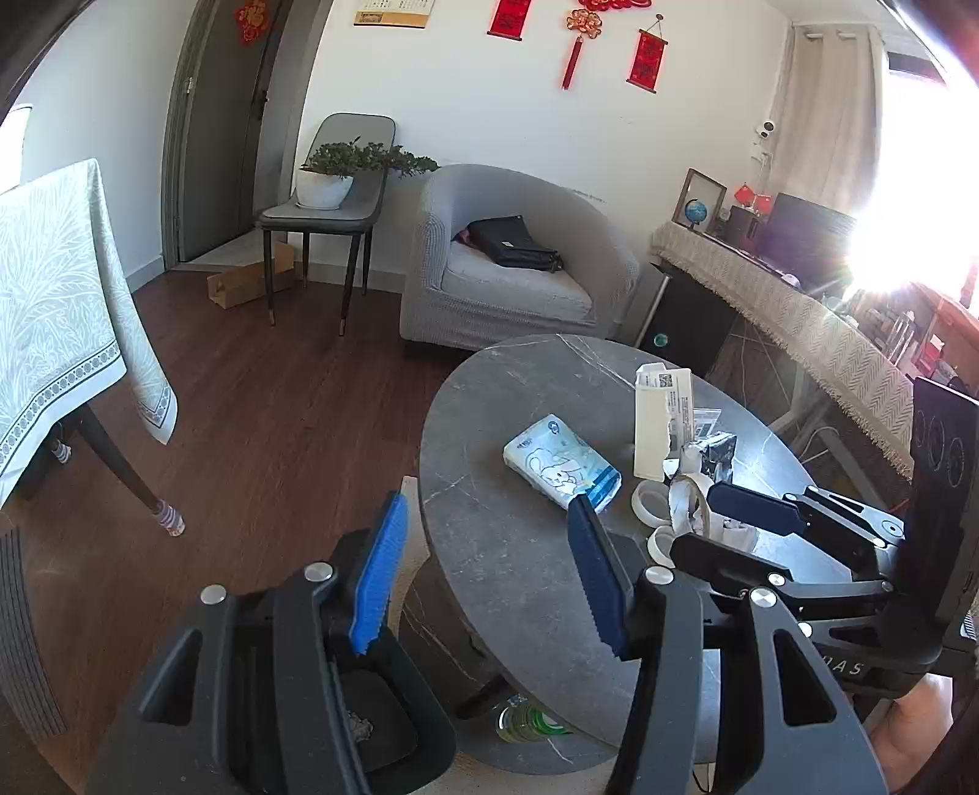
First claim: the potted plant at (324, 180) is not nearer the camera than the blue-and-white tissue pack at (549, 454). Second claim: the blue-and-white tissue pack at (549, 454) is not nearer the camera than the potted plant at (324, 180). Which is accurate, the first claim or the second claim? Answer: The first claim.
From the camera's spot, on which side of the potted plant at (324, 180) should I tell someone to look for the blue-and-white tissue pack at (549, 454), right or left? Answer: Right.
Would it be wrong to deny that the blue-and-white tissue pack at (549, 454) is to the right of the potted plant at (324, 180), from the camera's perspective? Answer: Yes.
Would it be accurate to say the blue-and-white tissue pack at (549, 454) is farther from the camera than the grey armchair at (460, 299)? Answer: No.
